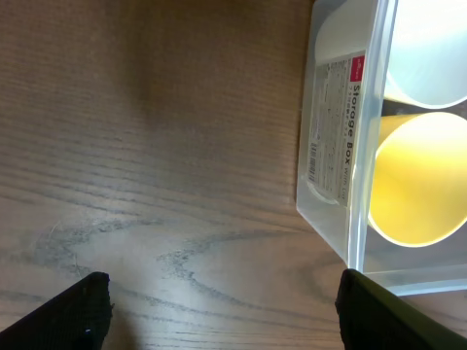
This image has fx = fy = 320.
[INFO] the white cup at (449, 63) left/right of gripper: Right
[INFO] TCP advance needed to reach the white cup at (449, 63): 10.1 cm
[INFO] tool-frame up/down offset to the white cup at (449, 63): Up by 5.3 cm
